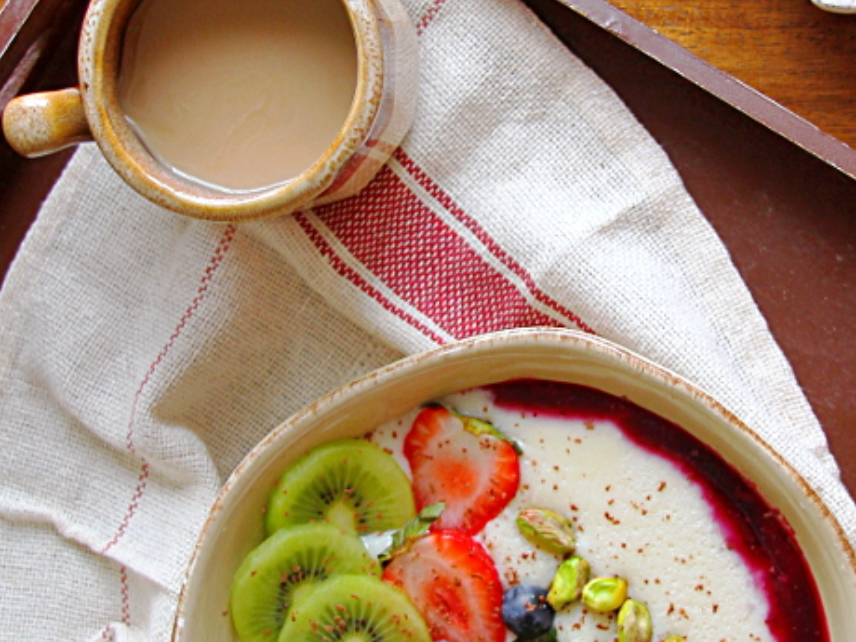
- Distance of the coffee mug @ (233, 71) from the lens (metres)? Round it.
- It's about 0.52 meters away.
